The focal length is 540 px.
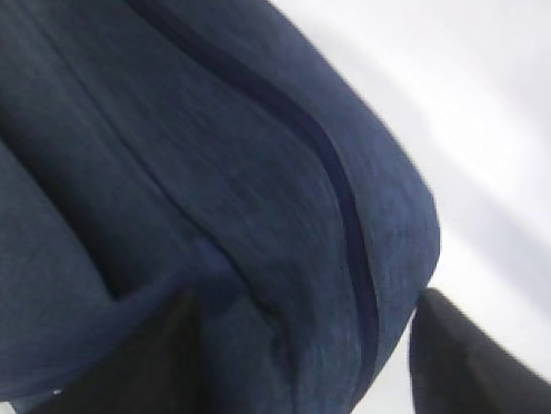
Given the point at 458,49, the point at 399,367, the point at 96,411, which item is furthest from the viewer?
the point at 458,49

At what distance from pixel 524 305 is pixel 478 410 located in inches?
14.35

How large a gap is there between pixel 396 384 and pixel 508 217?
6.80 inches

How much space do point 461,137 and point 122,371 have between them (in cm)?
42.6

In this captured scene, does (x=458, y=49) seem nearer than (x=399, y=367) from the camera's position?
No

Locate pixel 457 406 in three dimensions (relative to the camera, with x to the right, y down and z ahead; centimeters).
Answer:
(3.0, 3.3, 9.1)

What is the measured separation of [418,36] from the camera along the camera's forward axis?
19.75 inches

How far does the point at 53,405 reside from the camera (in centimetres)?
7.7

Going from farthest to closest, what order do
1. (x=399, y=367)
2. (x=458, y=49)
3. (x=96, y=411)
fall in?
(x=458, y=49) > (x=399, y=367) > (x=96, y=411)

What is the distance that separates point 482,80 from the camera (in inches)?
19.65

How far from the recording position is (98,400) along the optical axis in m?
0.078

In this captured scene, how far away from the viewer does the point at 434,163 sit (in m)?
0.442

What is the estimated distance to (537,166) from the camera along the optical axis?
471 mm

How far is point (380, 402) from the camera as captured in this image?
35.0 centimetres

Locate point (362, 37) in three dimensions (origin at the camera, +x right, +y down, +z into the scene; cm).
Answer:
(7.8, -15.2, 48.1)

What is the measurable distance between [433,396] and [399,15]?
0.467 meters

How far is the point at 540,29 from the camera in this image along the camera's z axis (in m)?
0.558

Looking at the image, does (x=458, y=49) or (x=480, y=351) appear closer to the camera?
(x=480, y=351)

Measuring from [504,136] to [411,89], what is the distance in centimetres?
9.3

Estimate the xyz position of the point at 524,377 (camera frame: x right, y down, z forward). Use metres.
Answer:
(0.038, 0.026, 0.085)

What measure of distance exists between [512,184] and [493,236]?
0.189ft

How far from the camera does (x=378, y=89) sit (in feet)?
1.506

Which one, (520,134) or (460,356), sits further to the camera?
(520,134)
